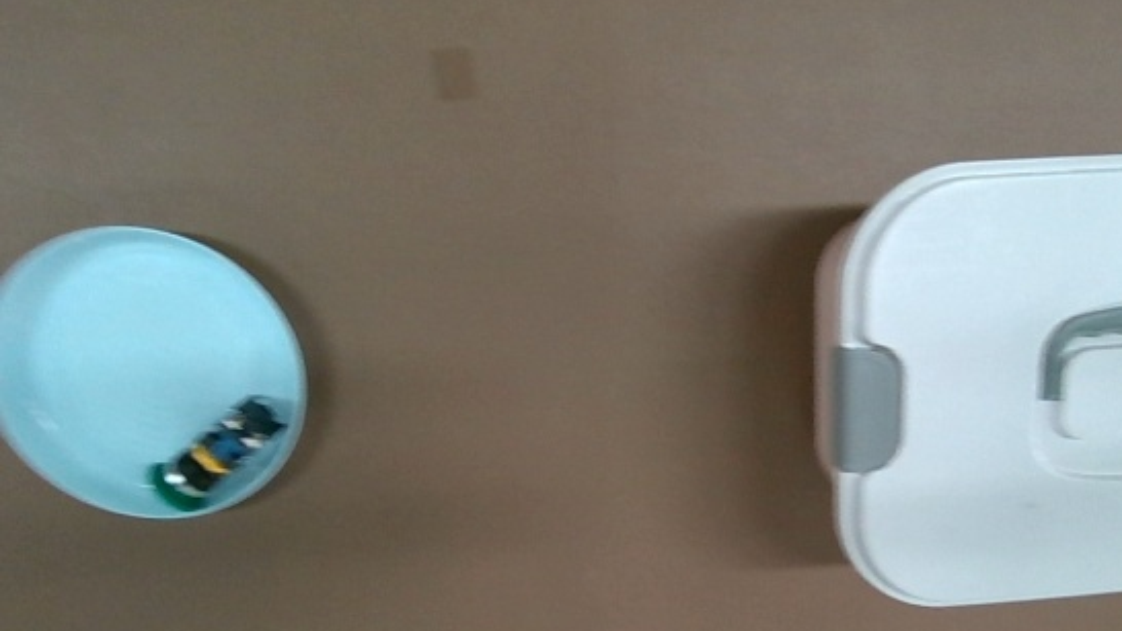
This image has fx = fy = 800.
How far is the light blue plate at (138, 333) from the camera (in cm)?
51.6
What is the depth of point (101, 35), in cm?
46.6
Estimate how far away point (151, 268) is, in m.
0.496
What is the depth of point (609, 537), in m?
0.571
